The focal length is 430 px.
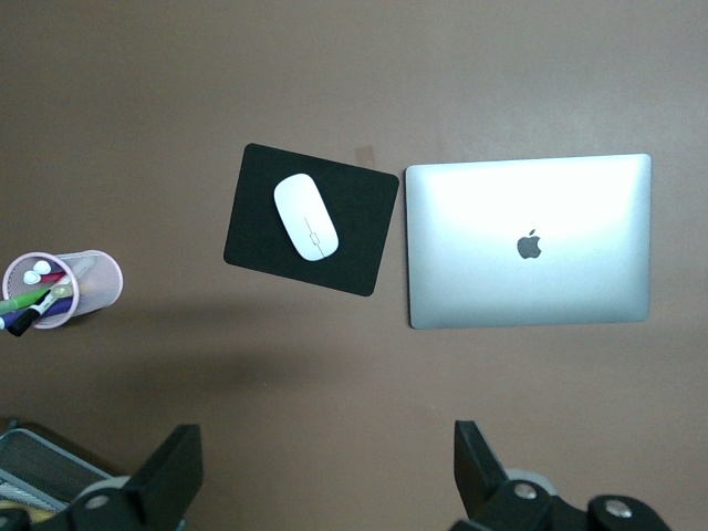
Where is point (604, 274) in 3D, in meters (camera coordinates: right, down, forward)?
(0.314, 0.006, 0.541)

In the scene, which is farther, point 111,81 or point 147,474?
point 111,81

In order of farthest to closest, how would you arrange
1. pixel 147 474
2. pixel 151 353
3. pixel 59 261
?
pixel 151 353
pixel 59 261
pixel 147 474

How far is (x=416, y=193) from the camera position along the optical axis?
1.780 feet

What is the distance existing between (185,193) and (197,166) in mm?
39

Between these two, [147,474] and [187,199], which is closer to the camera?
[147,474]

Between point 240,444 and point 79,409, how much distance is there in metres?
0.240

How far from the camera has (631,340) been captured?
55.2cm

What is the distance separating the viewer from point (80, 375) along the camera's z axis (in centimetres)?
60.6

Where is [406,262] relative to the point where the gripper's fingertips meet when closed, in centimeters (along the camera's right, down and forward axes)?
(7.4, -7.2, 39.5)

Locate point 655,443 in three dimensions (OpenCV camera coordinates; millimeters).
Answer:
(395, 229, 564)

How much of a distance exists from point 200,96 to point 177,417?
17.31 inches

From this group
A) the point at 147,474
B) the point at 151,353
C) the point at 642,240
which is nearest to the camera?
the point at 147,474

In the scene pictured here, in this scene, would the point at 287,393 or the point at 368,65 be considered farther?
the point at 287,393

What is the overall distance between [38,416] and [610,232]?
826 millimetres

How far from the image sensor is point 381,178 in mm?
551

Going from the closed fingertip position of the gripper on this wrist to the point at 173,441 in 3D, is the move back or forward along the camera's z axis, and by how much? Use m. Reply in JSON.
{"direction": "back", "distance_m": 0.030}

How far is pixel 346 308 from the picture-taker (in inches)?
22.50

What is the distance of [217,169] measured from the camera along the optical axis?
22.15 inches

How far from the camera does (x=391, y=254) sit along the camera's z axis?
1.839 feet

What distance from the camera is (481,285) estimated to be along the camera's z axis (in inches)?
21.70

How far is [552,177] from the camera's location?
532 millimetres

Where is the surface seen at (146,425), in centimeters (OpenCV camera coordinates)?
(-30.1, 22.1, 60.7)

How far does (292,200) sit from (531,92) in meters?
0.326

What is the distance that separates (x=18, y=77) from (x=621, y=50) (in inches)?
30.44

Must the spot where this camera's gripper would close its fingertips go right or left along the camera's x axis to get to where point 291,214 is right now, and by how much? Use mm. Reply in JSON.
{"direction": "left", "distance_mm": 73}

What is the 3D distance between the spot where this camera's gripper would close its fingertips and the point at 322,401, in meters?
0.440
